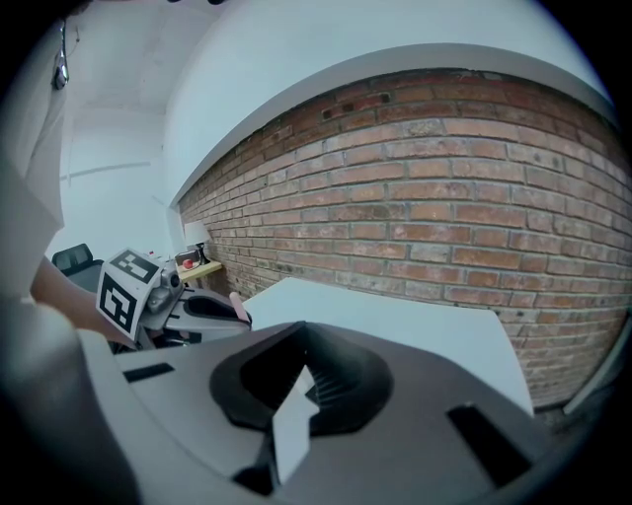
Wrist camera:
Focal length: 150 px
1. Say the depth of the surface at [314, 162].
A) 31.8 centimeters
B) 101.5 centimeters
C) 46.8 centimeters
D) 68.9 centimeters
C)
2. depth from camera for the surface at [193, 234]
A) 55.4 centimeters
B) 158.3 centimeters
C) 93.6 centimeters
C)
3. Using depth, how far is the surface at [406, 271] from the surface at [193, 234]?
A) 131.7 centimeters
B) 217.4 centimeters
A)
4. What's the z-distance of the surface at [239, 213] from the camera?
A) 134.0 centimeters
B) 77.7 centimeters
B)
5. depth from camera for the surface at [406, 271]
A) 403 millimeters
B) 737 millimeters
A)
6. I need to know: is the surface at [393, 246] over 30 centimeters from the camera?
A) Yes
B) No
A)
